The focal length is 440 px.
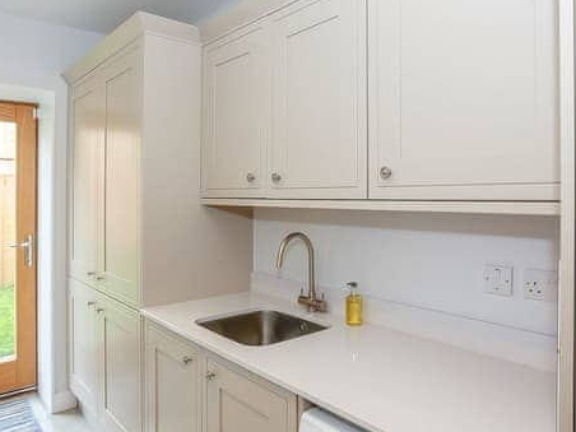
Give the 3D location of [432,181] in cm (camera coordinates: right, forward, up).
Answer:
(40, 127, 10)

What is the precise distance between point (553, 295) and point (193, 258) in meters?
1.45

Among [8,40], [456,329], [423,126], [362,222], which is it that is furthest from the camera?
[8,40]

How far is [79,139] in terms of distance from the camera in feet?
8.44

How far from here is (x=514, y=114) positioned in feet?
3.64

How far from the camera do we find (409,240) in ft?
5.68

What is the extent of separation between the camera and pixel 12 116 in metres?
2.78

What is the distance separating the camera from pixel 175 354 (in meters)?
1.72

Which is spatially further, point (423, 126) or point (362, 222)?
point (362, 222)

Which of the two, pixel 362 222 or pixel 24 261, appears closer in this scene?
pixel 362 222

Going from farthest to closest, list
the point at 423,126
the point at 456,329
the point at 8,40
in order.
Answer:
the point at 8,40 → the point at 456,329 → the point at 423,126

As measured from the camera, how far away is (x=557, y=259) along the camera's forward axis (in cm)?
139

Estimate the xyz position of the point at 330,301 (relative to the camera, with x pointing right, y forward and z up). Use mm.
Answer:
(184, 1984, -376)

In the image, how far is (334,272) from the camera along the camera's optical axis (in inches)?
78.6

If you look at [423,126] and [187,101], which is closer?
[423,126]

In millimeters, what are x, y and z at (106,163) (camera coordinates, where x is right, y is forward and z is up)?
(-968, 2247, 279)

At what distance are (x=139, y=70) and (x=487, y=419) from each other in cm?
182

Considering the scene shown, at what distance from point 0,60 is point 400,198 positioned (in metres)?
2.48

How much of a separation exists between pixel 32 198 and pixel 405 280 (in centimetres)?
251

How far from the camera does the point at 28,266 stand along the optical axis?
2.90 metres

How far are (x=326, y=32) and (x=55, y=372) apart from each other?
2626 mm

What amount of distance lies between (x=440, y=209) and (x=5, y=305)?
2.91m

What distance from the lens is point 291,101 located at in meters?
1.66
